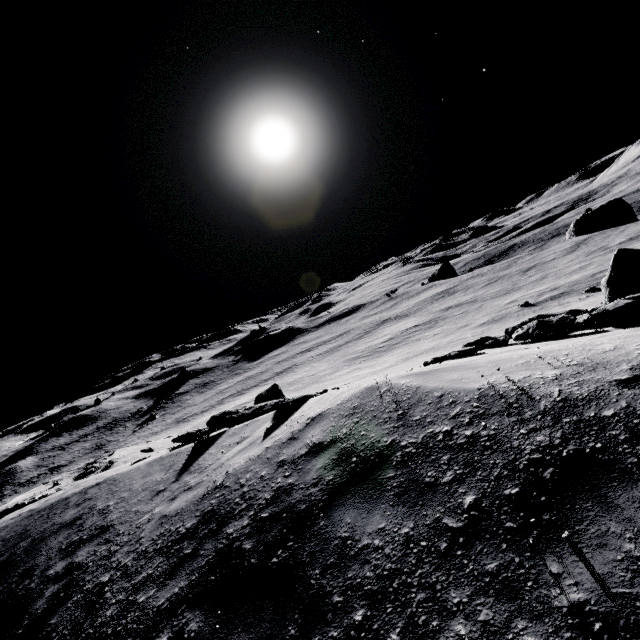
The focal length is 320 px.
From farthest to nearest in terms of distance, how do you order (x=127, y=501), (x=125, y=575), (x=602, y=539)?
(x=127, y=501), (x=125, y=575), (x=602, y=539)

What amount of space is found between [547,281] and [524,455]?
5612cm

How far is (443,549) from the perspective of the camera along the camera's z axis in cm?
268

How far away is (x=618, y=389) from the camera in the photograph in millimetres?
3143

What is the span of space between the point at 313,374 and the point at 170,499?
4533 cm

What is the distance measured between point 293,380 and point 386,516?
172 feet

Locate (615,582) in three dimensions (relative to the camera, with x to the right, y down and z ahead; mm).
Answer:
(1814, 1612, 1965)

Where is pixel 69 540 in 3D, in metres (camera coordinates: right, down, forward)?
(-6.00, 5.28, 7.66)

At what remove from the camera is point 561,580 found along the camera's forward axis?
211 centimetres

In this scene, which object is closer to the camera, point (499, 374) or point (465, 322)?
point (499, 374)

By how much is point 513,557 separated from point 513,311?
143ft

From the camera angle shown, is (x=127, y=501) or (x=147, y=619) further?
(x=127, y=501)

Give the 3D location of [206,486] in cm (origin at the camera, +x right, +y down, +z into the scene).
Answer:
(-219, 321, 618)

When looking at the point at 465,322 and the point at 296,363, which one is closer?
the point at 465,322

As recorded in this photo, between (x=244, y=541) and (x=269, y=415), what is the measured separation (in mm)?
5322

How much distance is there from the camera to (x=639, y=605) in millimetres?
1830

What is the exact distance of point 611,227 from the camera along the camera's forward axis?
73750mm

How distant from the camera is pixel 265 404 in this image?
10.6m

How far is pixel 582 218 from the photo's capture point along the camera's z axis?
79.1 m

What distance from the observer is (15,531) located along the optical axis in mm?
10422

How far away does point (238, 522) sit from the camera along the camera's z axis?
4.49 m

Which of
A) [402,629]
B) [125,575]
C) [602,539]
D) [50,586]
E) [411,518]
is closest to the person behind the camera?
[602,539]

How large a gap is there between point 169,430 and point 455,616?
7128 cm
